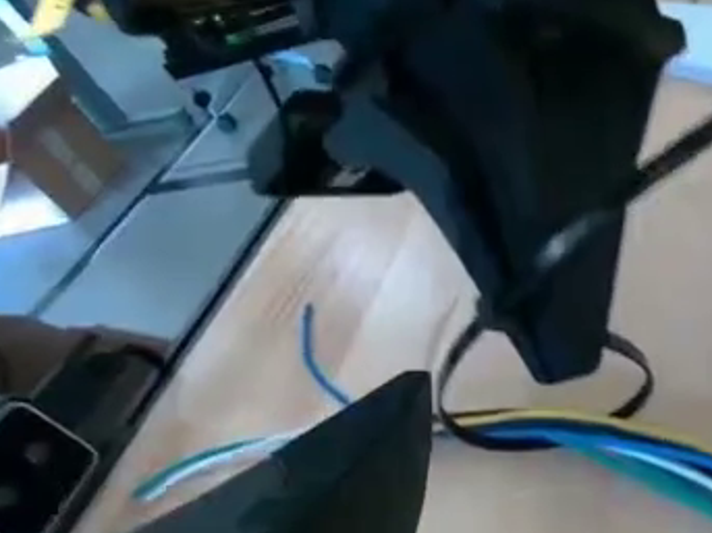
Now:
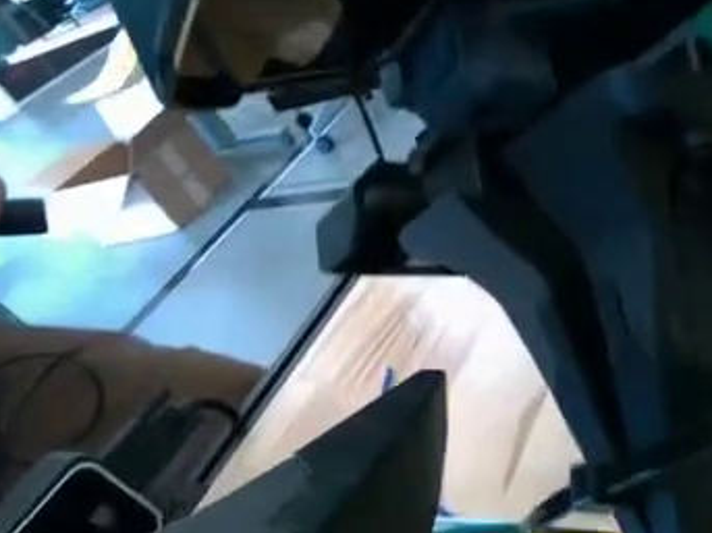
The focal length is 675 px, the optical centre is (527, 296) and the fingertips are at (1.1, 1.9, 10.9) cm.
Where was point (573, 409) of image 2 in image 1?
[475, 266]
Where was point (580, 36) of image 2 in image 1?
out of view
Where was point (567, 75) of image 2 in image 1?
out of view
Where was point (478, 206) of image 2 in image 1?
[385, 104]
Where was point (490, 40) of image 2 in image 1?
out of view
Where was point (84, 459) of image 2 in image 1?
[14, 399]
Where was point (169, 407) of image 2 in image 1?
[95, 351]
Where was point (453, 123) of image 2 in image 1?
[360, 40]
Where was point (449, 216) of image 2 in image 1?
[363, 117]
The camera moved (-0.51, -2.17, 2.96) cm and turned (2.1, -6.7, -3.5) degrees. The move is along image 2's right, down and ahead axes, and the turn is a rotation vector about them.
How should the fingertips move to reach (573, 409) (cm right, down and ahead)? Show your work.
Same point in image 1: (475, 266)
Lens distortion: small
With the camera's turn undone = (475, 266) rotated by (-2.1, 6.7, 3.5) degrees = (555, 290)
Parallax in y = 290 - 409 = -119 px
Pixels from centre = 290 - 296 = -6 px
Depth = (focal length * move down - pixels from centre * move ahead) / parallax = (675 * (-2.17) - (-6) * 2.96) / (-119) = (-1464.75 - (-17.76)) / (-119) = -1446.99 / (-119) = 12.2 cm
Right of the camera = (x - centre x) * depth / focal length = (573 - 527) * 12.2 / 675 = 0.8 cm
Down from the camera = (y - centre y) * depth / focal length = (409 - 296) * 12.2 / 675 = 2.0 cm
From the fingertips = (right, down, depth) - fingertips = (0.8, 2.0, 12.2) - (1.1, 1.9, 10.9) = (-0.3, 0.1, 1.3) cm
Would closing now pinch that exact spot? maybe
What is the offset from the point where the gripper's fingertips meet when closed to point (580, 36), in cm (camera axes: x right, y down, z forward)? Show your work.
Same point in image 1: out of view, so can't triangulate
Depth ~ 10.8 cm
Right of the camera = (x - centre x) * depth / focal length = (580 - 527) * 10.8 / 675 = 0.8 cm
Down from the camera = (y - centre y) * depth / focal length = (36 - 296) * 10.8 / 675 = -4.2 cm
From the fingertips = (right, down, depth) - fingertips = (0.8, -4.2, 10.8) - (1.1, 1.9, 10.9) = (-0.3, -6.1, -0.1) cm
Would closing now pinch that exact spot? no
